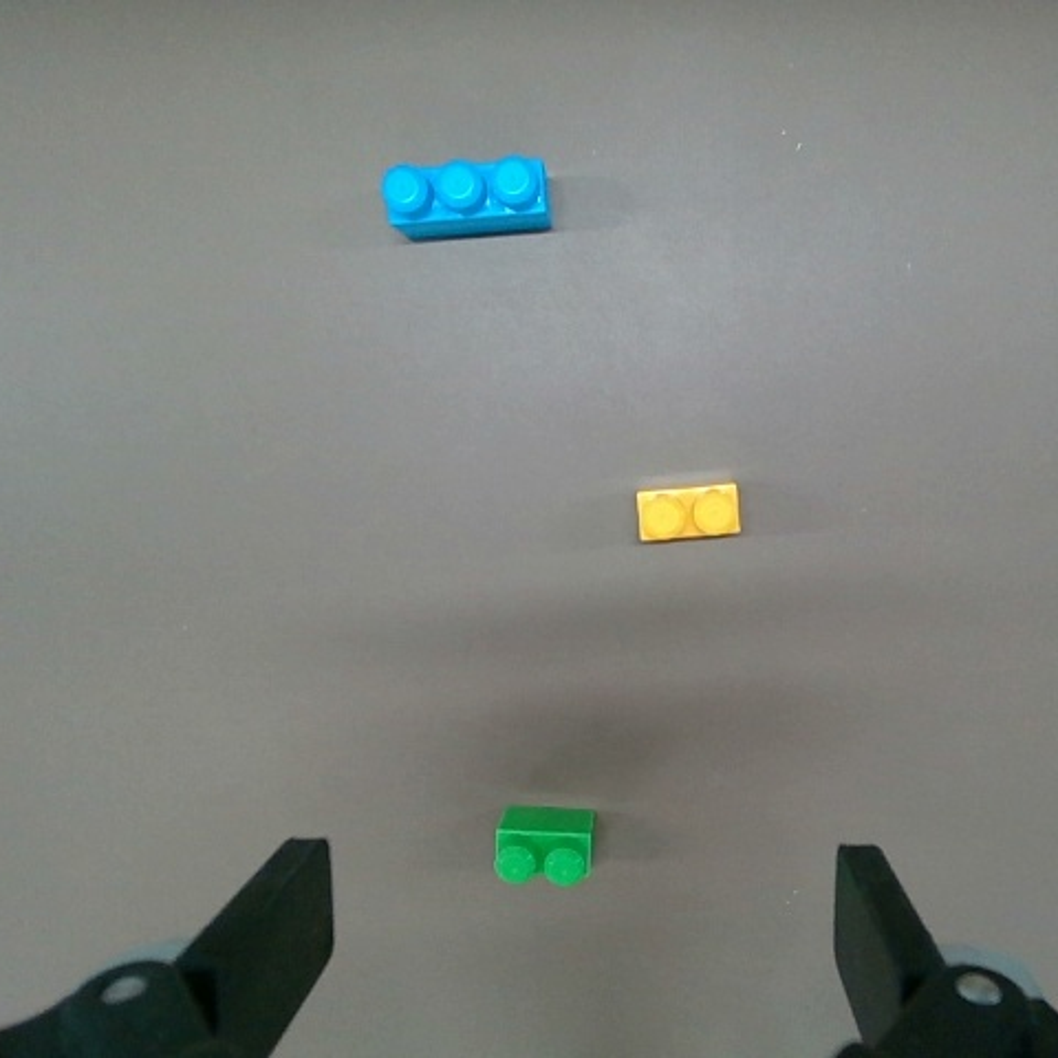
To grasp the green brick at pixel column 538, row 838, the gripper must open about 42 mm.
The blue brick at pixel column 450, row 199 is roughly 46 mm across.
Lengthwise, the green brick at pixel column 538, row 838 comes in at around 62 mm.
